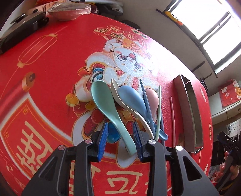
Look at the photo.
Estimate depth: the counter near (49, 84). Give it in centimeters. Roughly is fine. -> Approximately 14 cm
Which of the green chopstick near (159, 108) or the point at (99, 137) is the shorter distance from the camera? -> The point at (99, 137)
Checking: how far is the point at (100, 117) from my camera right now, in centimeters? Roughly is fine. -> Approximately 16 cm
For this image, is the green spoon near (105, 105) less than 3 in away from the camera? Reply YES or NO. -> NO
